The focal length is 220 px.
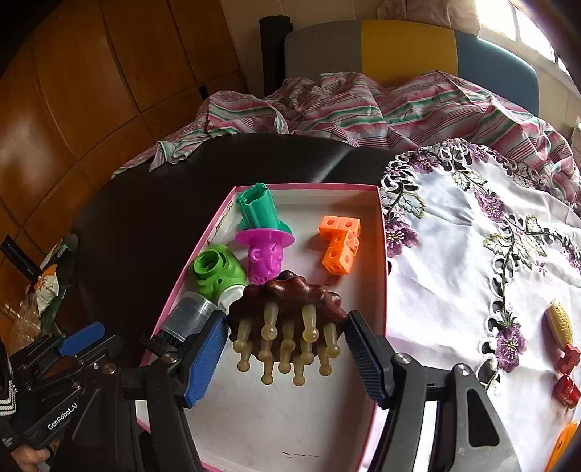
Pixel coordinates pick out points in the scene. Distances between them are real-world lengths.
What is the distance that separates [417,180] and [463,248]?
0.133 metres

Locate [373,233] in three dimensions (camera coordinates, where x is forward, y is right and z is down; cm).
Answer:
(22.7, 9.5, -2.2)

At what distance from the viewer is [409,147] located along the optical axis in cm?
42.7

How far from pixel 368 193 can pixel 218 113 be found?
61.3cm

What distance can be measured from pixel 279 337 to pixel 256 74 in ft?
5.065

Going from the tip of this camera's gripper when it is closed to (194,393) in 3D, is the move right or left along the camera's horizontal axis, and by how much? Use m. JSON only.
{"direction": "left", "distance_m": 0.034}

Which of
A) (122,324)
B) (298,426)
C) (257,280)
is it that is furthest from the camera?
(122,324)

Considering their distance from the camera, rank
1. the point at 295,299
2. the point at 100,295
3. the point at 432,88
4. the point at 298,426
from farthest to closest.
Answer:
the point at 432,88 > the point at 100,295 > the point at 298,426 > the point at 295,299

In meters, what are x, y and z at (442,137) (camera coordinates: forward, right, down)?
(0.388, 0.381, -0.284)

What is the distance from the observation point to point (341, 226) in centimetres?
21.6

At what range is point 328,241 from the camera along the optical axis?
23.5cm

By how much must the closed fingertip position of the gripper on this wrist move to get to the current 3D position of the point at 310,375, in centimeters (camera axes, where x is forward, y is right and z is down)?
(2.6, 1.9, 5.9)

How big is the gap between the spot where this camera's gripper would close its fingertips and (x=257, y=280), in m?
0.076

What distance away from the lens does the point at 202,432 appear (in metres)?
0.133

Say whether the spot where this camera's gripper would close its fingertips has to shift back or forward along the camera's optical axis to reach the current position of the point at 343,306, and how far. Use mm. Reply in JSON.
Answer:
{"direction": "forward", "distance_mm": 57}

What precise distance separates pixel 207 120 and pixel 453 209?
0.685 m

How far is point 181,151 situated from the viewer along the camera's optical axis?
525 millimetres

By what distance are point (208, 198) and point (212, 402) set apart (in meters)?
0.309

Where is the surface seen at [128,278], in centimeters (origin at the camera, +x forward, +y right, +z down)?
(28.0, -24.2, 3.9)

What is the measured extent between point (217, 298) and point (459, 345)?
0.726ft

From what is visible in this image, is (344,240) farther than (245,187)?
No

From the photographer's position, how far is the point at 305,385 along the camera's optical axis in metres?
0.151

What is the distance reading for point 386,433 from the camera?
1.68 inches

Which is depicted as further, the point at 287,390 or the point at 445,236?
the point at 445,236

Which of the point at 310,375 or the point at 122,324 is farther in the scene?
the point at 122,324

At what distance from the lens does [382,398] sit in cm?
6.0

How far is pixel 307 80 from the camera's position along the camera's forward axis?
0.731m
